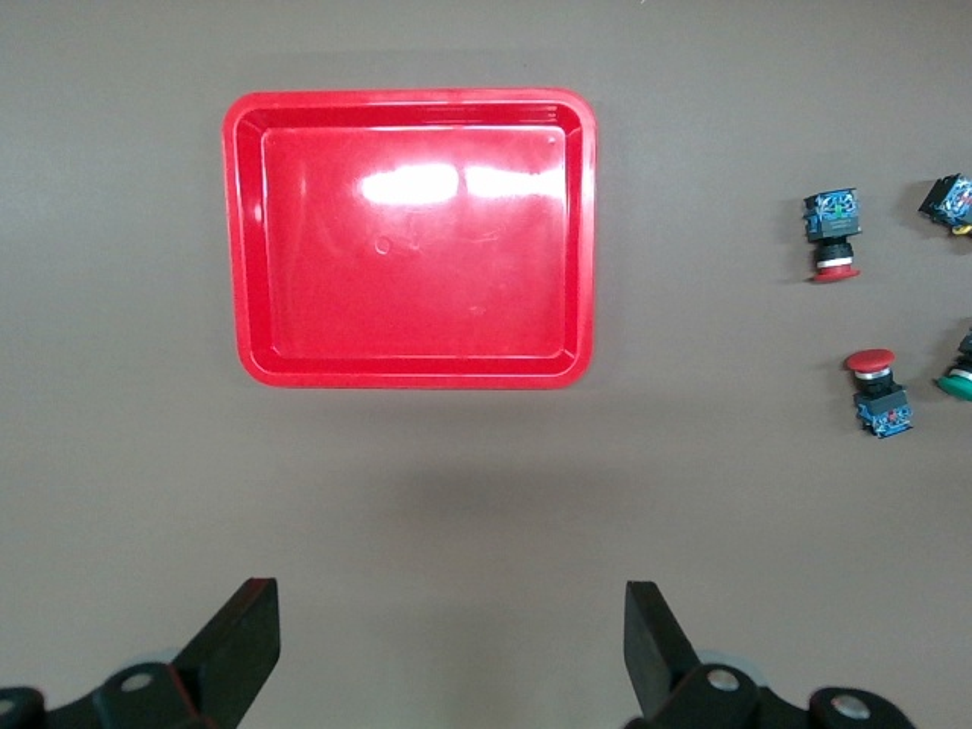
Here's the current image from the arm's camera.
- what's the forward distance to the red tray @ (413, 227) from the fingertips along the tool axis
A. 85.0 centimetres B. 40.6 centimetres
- B
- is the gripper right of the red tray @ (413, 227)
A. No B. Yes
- B
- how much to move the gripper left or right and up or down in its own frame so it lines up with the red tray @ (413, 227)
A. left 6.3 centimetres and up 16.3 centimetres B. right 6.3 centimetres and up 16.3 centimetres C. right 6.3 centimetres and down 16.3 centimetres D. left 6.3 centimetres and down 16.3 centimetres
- A
